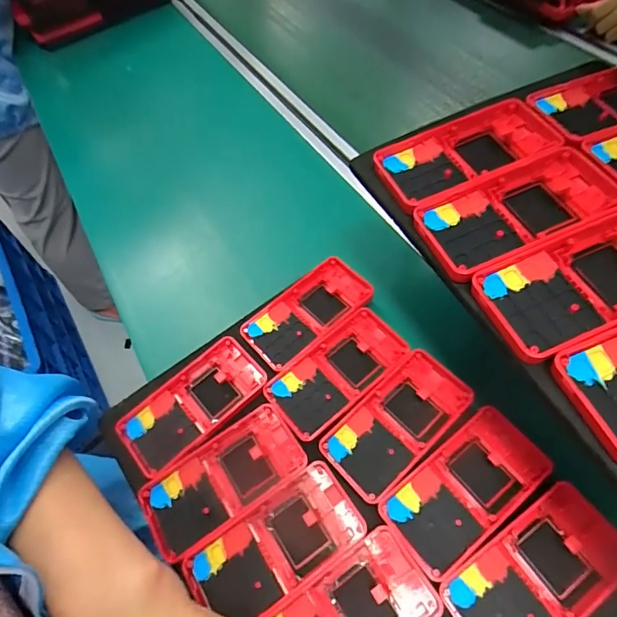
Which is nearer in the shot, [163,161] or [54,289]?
[163,161]

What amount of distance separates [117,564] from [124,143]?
844 mm

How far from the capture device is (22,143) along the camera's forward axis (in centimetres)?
84.4

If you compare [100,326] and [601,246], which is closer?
[601,246]

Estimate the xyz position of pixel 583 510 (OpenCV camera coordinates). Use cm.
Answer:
(19.3, 14.2, 30.4)

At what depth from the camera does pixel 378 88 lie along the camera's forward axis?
3.617 feet

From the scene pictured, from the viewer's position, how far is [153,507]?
0.33 metres

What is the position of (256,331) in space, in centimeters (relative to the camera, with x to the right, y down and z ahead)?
(-4.9, 2.2, 40.8)

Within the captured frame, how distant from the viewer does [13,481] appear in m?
0.28

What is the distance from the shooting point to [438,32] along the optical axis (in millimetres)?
867

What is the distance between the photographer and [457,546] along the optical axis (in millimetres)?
297

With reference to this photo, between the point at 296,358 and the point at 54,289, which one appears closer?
the point at 296,358

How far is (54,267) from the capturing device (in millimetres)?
1148

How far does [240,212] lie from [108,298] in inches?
20.93

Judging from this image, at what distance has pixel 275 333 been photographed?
40.1cm

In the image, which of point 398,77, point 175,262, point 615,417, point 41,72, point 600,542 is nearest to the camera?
point 615,417

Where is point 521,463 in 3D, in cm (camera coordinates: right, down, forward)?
(15.8, 11.5, 32.1)

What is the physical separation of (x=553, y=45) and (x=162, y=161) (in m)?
0.75

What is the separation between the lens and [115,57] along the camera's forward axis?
28.92 inches

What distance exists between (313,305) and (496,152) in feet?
0.69

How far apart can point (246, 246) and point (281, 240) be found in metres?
0.11

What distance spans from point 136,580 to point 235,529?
7.8cm

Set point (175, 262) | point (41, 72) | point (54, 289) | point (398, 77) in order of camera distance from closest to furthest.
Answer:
1. point (41, 72)
2. point (398, 77)
3. point (175, 262)
4. point (54, 289)
